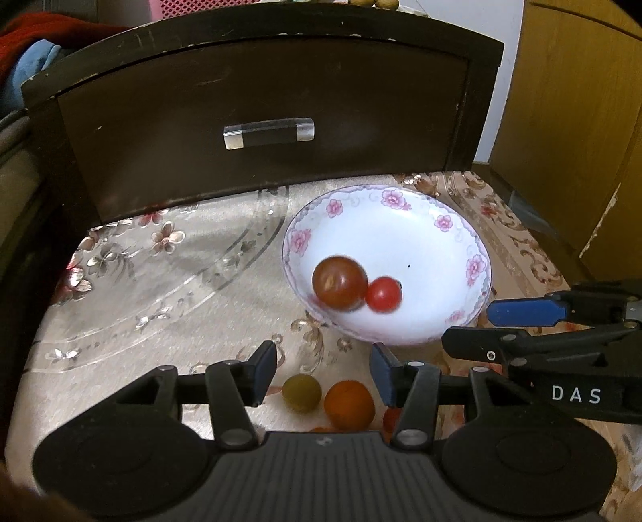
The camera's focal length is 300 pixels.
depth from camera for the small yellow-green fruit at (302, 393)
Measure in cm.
18.2 cm
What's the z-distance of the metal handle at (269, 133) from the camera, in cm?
26.0 cm
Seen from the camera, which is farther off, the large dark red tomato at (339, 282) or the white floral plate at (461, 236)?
the white floral plate
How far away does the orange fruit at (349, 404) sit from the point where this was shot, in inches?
6.6 in
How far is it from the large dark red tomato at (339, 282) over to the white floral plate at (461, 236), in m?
0.136 m
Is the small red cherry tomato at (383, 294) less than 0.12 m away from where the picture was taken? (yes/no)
no
